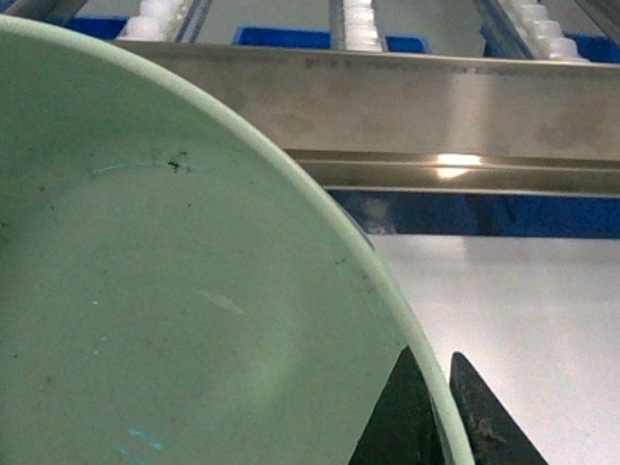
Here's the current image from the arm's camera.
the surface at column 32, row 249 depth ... 11.9 cm
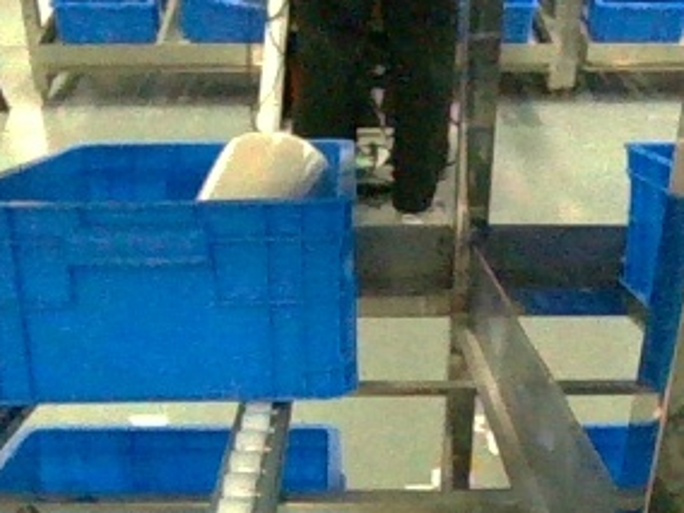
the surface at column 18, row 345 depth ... 76.4 cm
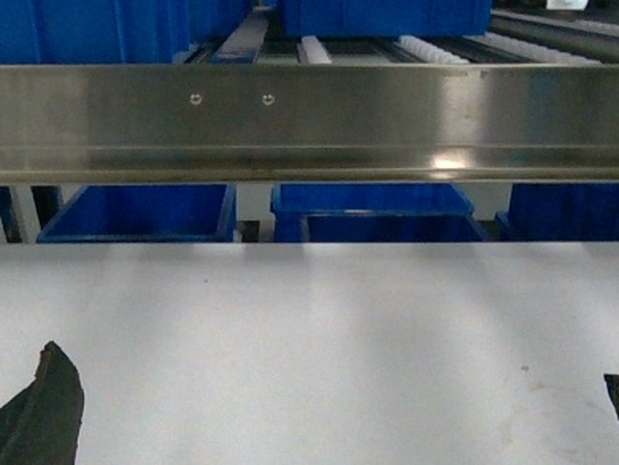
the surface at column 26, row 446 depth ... 8.4 cm
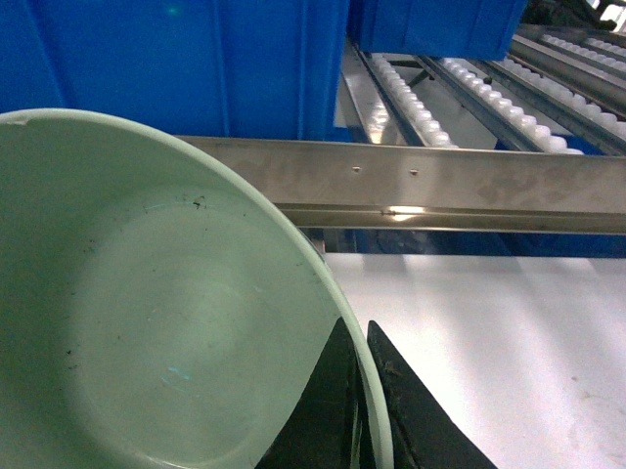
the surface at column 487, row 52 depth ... 83.5 cm
